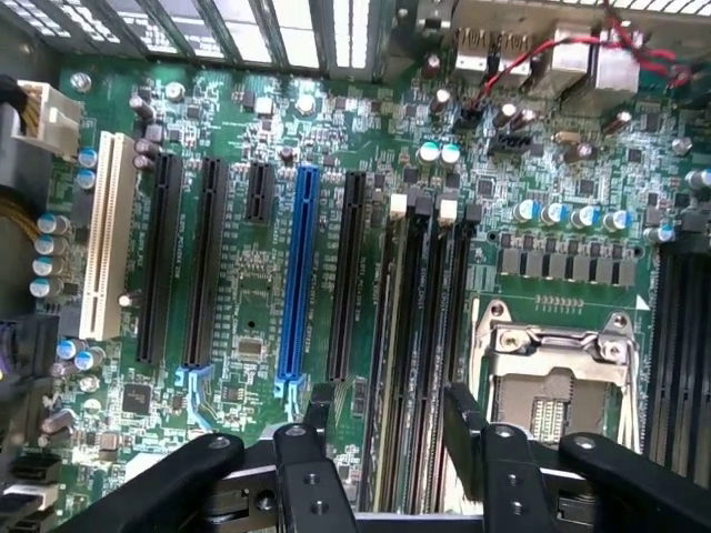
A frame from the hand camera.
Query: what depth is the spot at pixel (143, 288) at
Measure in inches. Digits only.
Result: 7.2
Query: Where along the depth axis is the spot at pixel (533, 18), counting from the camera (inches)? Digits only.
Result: 6.6
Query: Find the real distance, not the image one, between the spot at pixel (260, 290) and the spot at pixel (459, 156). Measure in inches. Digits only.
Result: 4.1
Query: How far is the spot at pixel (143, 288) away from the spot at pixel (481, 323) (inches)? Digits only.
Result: 5.7
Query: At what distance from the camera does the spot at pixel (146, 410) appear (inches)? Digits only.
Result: 7.5
